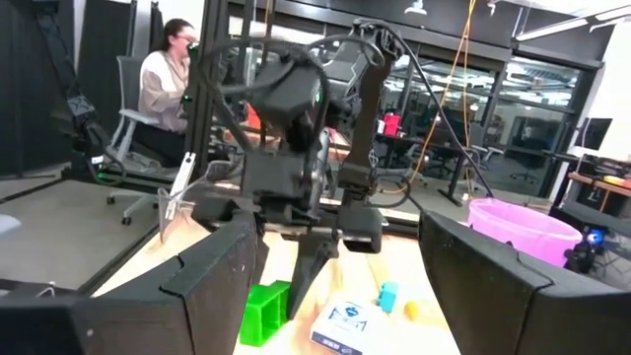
camera to pixel x=34, y=132 distance pls
A. 7.52 m
B. 4.43 m
C. 12.77 m
D. 2.61 m
D. 2.61 m
Compute the depth difference, pixel x=547, y=137 minus pixel x=96, y=96.
A. 0.54 m
B. 1.53 m
C. 2.58 m
D. 0.91 m
B. 1.53 m
Range to pixel x=322, y=33?
A. 4.37 m
B. 10.66 m
C. 2.80 m
D. 6.82 m
A. 4.37 m
In the actual world, pixel x=34, y=132 is how far from pixel x=96, y=96?
A. 1.48 m
B. 0.94 m
B. 0.94 m
Pixel x=535, y=113 closer than pixel x=43, y=112?
A. Yes
B. No
B. No
What is the Euclidean distance between pixel x=535, y=113 and pixel x=277, y=23?
A. 2.15 m
B. 0.60 m
C. 4.09 m
D. 1.13 m
C. 4.09 m
Camera distance of pixel x=277, y=23?
A. 8.64 m
B. 4.35 m
C. 6.13 m
B. 4.35 m
Could you tell me how far apart pixel x=43, y=112 and pixel x=322, y=33 really are?
A. 3.26 m
B. 2.21 m
A. 3.26 m
